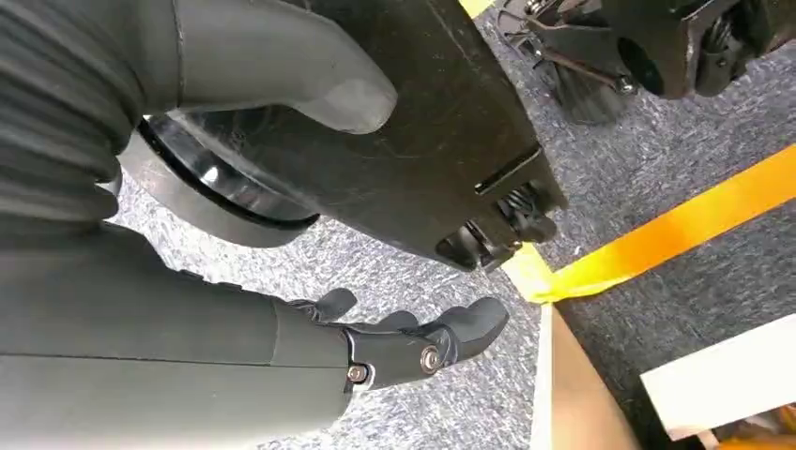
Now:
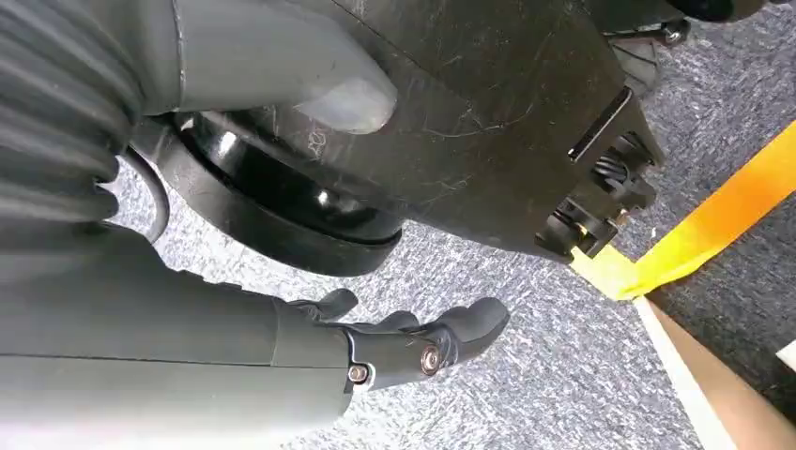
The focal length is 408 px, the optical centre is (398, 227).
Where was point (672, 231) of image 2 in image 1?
[592, 253]
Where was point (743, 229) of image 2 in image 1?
[649, 267]
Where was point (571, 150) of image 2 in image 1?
[478, 185]
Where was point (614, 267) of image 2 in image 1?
[535, 272]
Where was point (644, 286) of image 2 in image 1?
[554, 294]
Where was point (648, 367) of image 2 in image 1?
[535, 364]
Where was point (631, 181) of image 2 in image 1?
[533, 218]
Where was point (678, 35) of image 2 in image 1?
[630, 88]
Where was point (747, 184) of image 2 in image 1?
[664, 228]
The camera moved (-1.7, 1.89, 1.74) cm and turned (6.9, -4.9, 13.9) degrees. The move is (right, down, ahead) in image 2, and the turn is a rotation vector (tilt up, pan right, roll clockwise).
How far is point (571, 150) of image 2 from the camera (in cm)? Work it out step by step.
Match in image 1: (478, 185)
Lens distortion: small
With the camera's turn undone = (478, 185) rotated by (-6.9, 4.9, -13.9) degrees = (507, 211)
Parallax in x = 507 - 571 = -64 px
Pixels from centre = 507 - 398 = 109 px
Depth = (focal length * move right - pixels from centre * move ahead) / parallax = (408 * (-1.7) - 109 * 1.74) / (-64) = (-693.6 - 189.66) / (-64) = -883.26 / (-64) = 13.8 cm
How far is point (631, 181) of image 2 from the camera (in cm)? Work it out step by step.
Match in image 1: (533, 218)
Lens distortion: small
With the camera's turn undone = (533, 218) rotated by (-6.9, 4.9, -13.9) degrees = (572, 230)
Parallax in x = 572 - 631 = -59 px
Pixels from centre = 572 - 398 = 174 px
Depth = (focal length * move right - pixels from centre * move ahead) / parallax = (408 * (-1.7) - 174 * 1.74) / (-59) = (-693.6 - 302.76) / (-59) = -996.36 / (-59) = 16.9 cm
